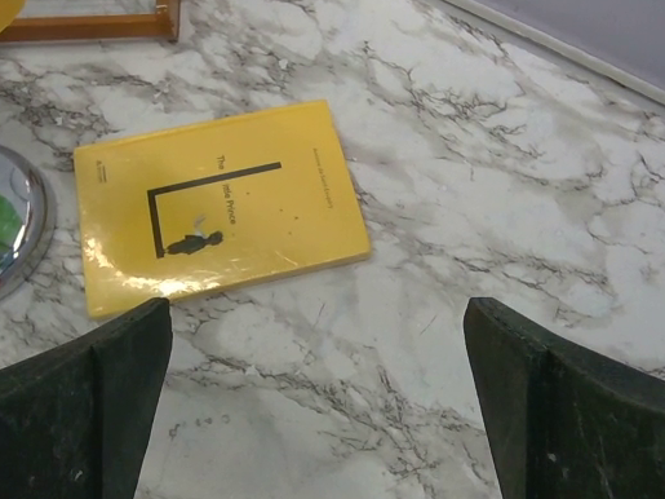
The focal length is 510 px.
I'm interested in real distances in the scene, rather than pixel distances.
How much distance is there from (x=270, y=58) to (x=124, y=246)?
0.221 meters

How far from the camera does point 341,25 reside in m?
0.496

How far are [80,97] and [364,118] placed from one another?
25.6cm

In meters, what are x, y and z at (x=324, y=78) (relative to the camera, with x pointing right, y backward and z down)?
(-0.007, -0.471, -0.159)

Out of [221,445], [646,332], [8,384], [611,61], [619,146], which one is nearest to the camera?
[8,384]

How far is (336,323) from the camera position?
0.388 meters

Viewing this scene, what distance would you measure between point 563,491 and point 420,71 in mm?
445

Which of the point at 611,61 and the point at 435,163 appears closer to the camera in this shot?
the point at 435,163

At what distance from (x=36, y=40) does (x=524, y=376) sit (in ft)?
1.741

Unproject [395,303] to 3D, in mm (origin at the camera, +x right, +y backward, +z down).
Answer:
(49, -395, 42)

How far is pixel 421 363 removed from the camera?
0.379 m

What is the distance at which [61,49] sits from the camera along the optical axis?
1.556ft

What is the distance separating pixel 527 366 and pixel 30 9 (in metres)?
0.571

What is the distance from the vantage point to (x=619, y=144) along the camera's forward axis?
17.91 inches

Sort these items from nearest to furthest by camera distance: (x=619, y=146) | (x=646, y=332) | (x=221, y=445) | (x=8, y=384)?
1. (x=8, y=384)
2. (x=221, y=445)
3. (x=646, y=332)
4. (x=619, y=146)

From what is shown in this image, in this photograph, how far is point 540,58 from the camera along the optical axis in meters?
0.489

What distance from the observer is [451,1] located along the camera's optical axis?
1.684 ft

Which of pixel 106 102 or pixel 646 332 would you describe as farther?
pixel 106 102

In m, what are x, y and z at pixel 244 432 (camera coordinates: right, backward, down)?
(-0.062, -0.358, 0.128)

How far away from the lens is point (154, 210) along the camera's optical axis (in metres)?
0.402

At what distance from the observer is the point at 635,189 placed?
43.8 centimetres

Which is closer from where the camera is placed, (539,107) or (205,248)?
(205,248)

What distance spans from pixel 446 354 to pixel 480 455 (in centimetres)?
7.3
